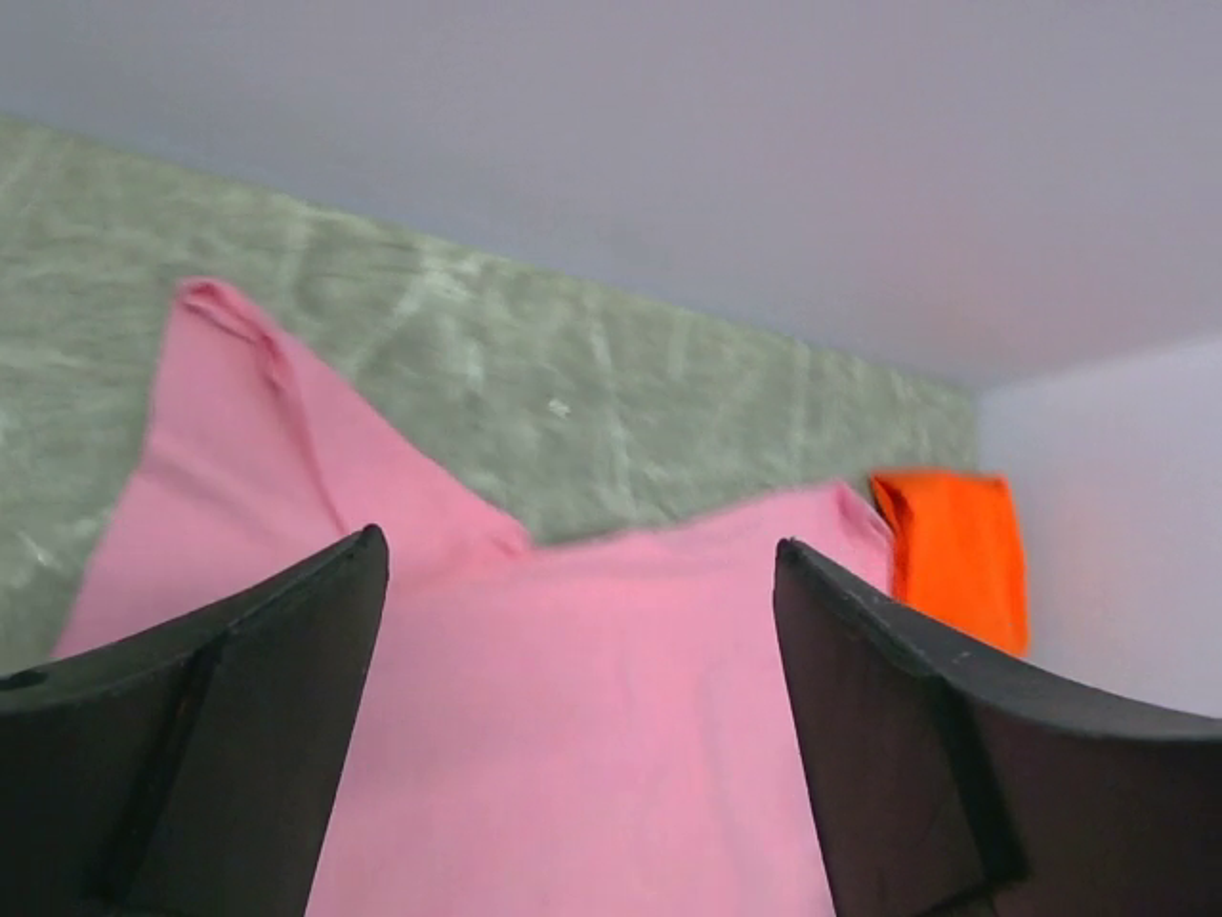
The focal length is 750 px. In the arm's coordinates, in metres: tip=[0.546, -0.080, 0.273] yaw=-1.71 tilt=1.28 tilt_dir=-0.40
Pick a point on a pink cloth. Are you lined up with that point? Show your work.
Pink cloth: pixel (575, 746)
Going straight down, the gripper lands at: (244, 627)
Gap right in the picture ≈ 0.191 m
Gap up in the picture ≈ -0.055 m
Picture right, in the arm's axes = (cos(yaw), sin(yaw)) = (cos(-1.71), sin(-1.71)) = (-0.139, -0.990)
Picture up, in the arm's axes = (-sin(yaw), cos(yaw)) = (0.990, -0.139)
Move = gap right × picture right + gap up × picture up = 0.191 × (-0.139, -0.990) + (-0.055) × (0.990, -0.139) = (-0.081, -0.181) m
Target = tip + move = (0.546, -0.080) + (-0.081, -0.181) = (0.465, -0.261) m
Distance to move = √((-0.081)² + (-0.181)²) = 0.198 m
Lined up (within 0.02 m)? 0.198 ≥ 0.02, so no
